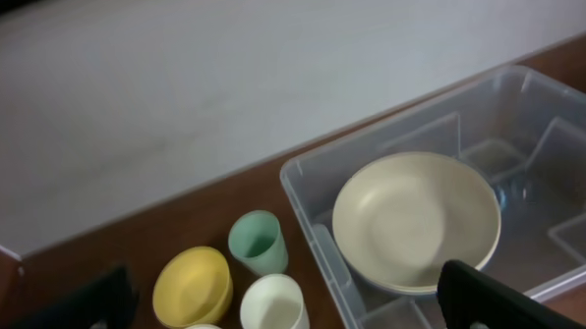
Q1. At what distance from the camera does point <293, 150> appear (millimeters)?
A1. Roughly 669 millimeters.

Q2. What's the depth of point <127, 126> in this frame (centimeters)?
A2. Close to 54.9 centimeters.

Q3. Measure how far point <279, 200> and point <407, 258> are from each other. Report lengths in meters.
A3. Around 0.247 meters.

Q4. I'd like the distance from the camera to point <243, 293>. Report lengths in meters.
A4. Approximately 0.478 meters.

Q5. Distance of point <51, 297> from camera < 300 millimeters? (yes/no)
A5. no

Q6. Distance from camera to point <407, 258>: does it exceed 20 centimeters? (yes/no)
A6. yes

